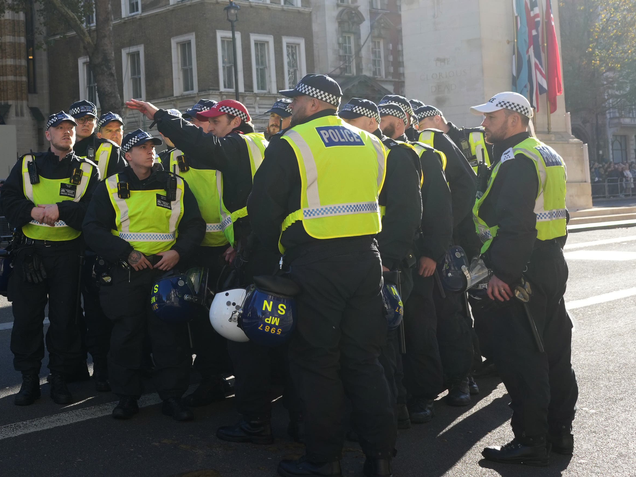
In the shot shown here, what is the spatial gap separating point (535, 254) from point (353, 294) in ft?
4.07

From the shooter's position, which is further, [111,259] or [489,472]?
[111,259]

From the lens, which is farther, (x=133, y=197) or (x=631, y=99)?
(x=631, y=99)

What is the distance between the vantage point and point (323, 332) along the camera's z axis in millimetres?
4115

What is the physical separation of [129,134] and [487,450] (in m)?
3.29

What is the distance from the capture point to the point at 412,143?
18.7 feet

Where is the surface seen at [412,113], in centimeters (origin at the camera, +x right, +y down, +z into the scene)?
(82, -109, 671)

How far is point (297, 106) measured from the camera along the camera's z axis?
4397mm

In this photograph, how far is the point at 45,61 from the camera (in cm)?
4065

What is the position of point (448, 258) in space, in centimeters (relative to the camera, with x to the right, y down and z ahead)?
(95, 15, 561)

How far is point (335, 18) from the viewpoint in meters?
39.5

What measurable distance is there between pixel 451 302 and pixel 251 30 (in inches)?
1284

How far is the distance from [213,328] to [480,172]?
12.6 ft

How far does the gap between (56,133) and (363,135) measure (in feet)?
8.96

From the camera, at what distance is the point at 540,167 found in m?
4.59

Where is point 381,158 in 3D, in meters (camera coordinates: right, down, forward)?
(0.36, -0.46, 4.42)

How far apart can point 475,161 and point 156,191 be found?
4896 mm

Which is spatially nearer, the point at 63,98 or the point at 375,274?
the point at 375,274

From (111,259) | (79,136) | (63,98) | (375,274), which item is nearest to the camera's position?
(375,274)

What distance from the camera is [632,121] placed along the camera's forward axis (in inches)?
2428

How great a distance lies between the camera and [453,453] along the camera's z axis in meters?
4.69

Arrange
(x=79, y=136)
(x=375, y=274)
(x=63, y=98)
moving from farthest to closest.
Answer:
1. (x=63, y=98)
2. (x=79, y=136)
3. (x=375, y=274)

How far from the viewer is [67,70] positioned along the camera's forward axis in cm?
4021
